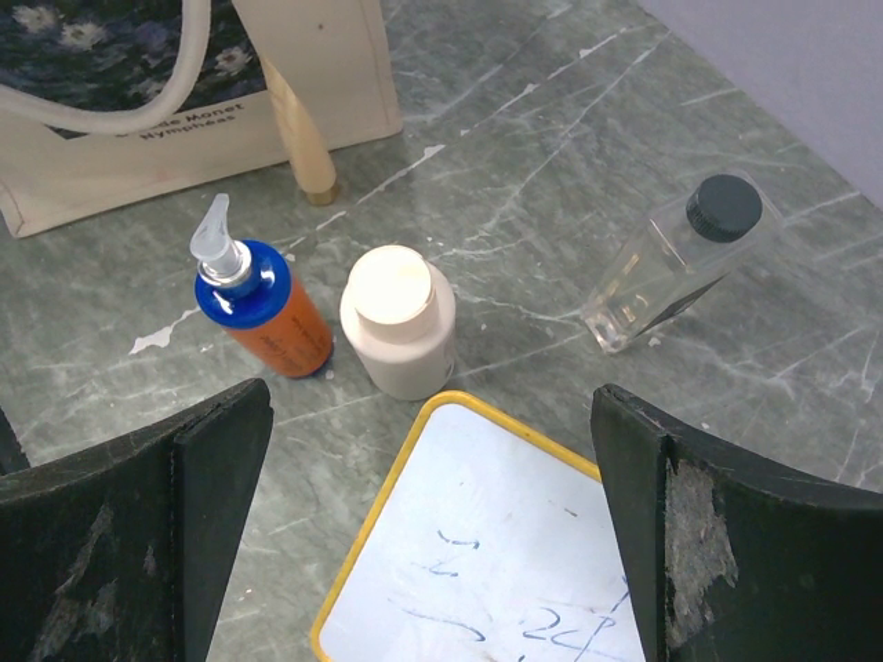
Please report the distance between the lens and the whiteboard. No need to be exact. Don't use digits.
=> Twelve inches
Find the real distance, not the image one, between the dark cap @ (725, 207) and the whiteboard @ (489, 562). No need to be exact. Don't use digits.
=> Nine inches
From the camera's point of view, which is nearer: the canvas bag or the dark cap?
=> The dark cap
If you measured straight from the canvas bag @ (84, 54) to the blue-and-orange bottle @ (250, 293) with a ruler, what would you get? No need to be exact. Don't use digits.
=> Eight inches
